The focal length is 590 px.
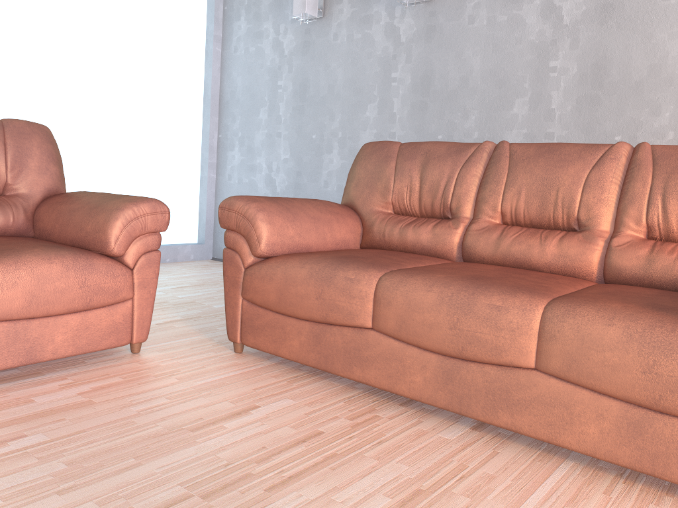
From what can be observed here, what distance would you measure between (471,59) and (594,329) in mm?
2461

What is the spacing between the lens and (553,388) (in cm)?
162

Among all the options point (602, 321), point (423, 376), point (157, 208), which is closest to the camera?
point (602, 321)

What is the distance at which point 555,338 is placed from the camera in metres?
1.60

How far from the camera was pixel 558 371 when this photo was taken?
5.24 ft

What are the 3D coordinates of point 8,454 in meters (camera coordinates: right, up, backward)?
(-0.83, -0.50, -1.47)

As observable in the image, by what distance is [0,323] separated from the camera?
6.23 ft

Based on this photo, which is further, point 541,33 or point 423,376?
point 541,33

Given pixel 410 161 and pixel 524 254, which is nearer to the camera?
pixel 524 254

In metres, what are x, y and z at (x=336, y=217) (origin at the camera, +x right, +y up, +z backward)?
(-0.01, 0.16, -2.67)

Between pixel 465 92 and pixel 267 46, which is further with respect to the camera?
pixel 267 46

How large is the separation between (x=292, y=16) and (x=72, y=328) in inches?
125

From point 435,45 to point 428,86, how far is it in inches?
10.0

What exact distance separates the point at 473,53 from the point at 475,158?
51.1 inches

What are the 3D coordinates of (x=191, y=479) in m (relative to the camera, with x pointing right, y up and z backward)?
(-0.36, -0.54, -1.41)

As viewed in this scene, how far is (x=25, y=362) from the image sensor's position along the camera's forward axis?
6.47ft

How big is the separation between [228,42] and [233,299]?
318 cm

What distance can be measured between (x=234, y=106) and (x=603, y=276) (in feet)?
11.6

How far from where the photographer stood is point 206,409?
1.84m

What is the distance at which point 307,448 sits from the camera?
162cm

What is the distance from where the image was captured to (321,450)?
161 cm

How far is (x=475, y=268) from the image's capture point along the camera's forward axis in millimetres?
2121

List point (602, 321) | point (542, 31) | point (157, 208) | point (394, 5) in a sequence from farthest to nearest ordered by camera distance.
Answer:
point (394, 5)
point (542, 31)
point (157, 208)
point (602, 321)
